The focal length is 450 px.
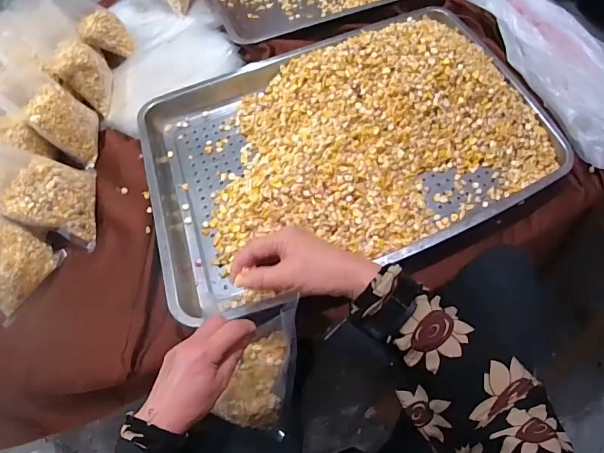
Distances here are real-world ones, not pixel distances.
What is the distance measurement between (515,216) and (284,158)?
1.125 ft

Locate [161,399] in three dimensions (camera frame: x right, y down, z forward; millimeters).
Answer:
(-114, 161, 374)

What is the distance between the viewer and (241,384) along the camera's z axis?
1.736 feet

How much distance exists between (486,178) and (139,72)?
2.126 ft

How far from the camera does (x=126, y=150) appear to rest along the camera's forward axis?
0.691 meters

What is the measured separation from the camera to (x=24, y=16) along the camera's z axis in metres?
0.620

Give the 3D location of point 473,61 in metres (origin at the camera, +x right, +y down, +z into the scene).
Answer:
(0.283, -0.228, 0.624)

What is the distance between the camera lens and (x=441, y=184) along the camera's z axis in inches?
24.30

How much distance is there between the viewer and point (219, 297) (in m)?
0.545

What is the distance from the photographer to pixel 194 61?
2.479 ft

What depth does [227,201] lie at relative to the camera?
2.005 ft

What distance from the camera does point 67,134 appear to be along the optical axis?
2.033 feet

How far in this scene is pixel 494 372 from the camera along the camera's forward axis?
356 millimetres

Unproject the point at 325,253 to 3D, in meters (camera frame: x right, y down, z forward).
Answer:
(0.022, 0.024, 0.412)
